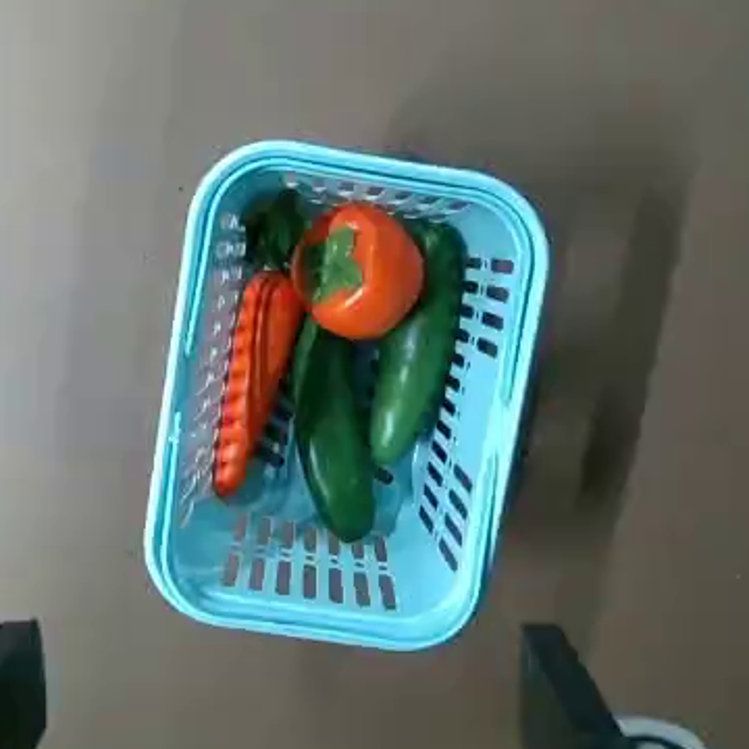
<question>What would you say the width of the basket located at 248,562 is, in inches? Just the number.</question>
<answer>7.8</answer>
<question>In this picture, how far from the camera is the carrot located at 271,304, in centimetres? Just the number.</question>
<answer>55.0</answer>
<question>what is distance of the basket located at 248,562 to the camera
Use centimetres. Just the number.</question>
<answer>52.0</answer>
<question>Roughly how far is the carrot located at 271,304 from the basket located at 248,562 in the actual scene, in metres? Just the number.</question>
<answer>0.171</answer>
